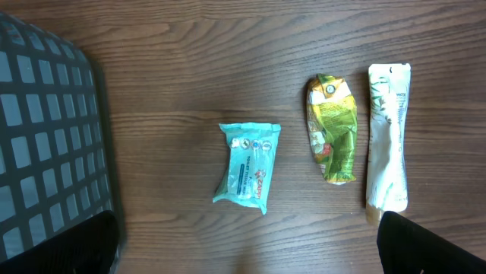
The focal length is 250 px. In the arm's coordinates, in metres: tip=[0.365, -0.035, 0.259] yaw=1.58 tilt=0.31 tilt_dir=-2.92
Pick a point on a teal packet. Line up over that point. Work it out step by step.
Teal packet: pixel (252, 137)
Spot straight below the gripper: (255, 135)
Gap right in the picture ≈ -0.005 m
Gap up in the picture ≈ -0.003 m
Picture right, in the arm's axes = (cos(yaw), sin(yaw)) = (cos(1.58), sin(1.58)) = (-0.009, 1.000)
Picture up, in the arm's axes = (-sin(yaw), cos(yaw)) = (-1.000, -0.009)
Move = gap right × picture right + gap up × picture up = -0.005 × (-0.009, 1.000) + (-0.003) × (-1.000, -0.009) = (0.003, -0.005) m
Target = tip + move = (0.365, -0.035) + (0.003, -0.005) = (0.368, -0.040) m
Length of the move = √(0.003² + (-0.005)²) = 0.006 m
Already lined up (within 0.02 m)? 0.006 < 0.02, so yes
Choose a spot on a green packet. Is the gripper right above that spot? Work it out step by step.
Green packet: pixel (331, 103)
Spot straight below the gripper: (255, 135)
Gap right in the picture ≈ 0.089 m
Gap up in the picture ≈ 0.044 m
Picture right, in the arm's axes = (cos(yaw), sin(yaw)) = (cos(1.58), sin(1.58)) = (-0.009, 1.000)
Picture up, in the arm's axes = (-sin(yaw), cos(yaw)) = (-1.000, -0.009)
Move = gap right × picture right + gap up × picture up = 0.089 × (-0.009, 1.000) + 0.044 × (-1.000, -0.009) = (-0.045, 0.089) m
Target = tip + move = (0.365, -0.035) + (-0.045, 0.089) = (0.320, 0.054) m
Length of the move = √((-0.045)² + 0.089²) = 0.100 m
Lined up (within 0.02 m)? 0.100 ≥ 0.02, so no
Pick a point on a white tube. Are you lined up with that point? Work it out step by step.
White tube: pixel (387, 196)
Spot straight below the gripper: (255, 135)
Gap right in the picture ≈ 0.168 m
Gap up in the picture ≈ -0.072 m
Picture right, in the arm's axes = (cos(yaw), sin(yaw)) = (cos(1.58), sin(1.58)) = (-0.009, 1.000)
Picture up, in the arm's axes = (-sin(yaw), cos(yaw)) = (-1.000, -0.009)
Move = gap right × picture right + gap up × picture up = 0.168 × (-0.009, 1.000) + (-0.072) × (-1.000, -0.009) = (0.070, 0.169) m
Target = tip + move = (0.365, -0.035) + (0.070, 0.169) = (0.435, 0.134) m
Length of the move = √(0.070² + 0.169²) = 0.183 m
Lined up (within 0.02 m)? 0.183 ≥ 0.02, so no
